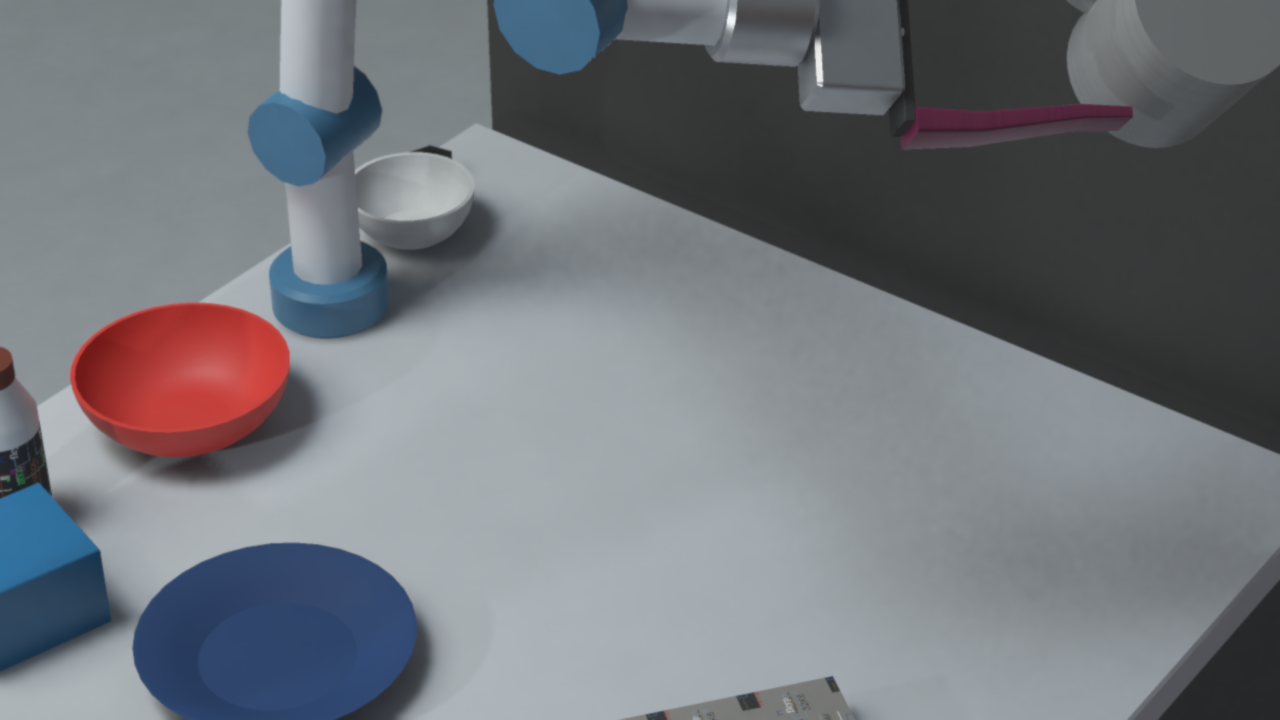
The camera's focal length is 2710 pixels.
depth of the bowl at (412,199) ... 6.3 ft
distance from camera to the plate at (275,635) ... 5.1 ft
range the plate at (275,635) to the bowl at (412,199) ... 1.5 ft
depth reading for pixel (1161,78) ... 4.5 ft
measured depth of pixel (1204,329) ... 5.7 ft
